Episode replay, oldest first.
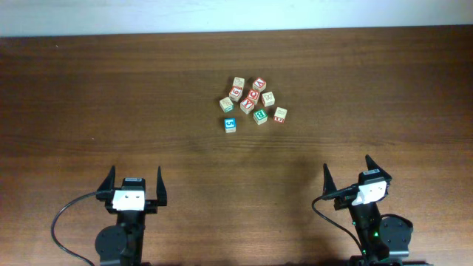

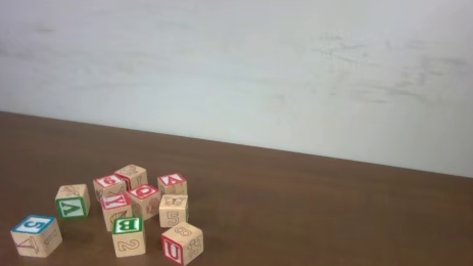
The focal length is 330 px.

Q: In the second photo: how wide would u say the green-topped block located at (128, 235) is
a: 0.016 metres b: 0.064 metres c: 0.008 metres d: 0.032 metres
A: d
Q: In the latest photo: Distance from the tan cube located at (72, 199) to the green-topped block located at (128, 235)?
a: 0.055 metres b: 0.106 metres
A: b
